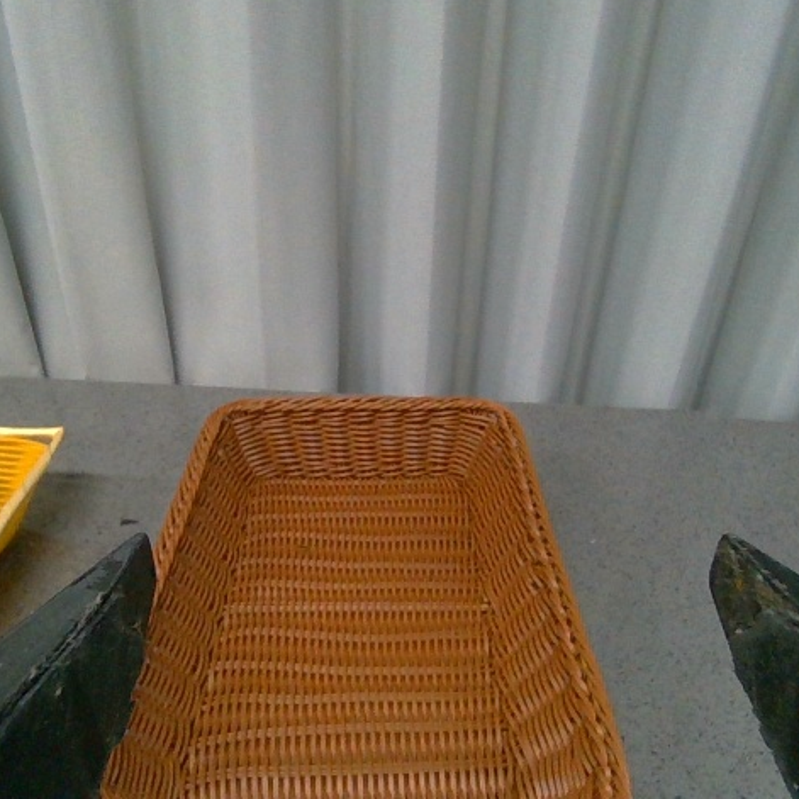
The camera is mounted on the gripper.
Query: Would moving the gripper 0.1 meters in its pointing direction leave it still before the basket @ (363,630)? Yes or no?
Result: yes
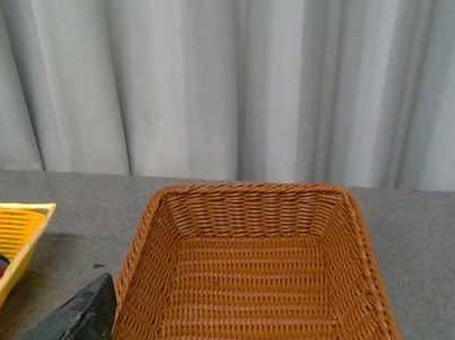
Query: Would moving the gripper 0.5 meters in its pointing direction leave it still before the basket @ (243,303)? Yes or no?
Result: no
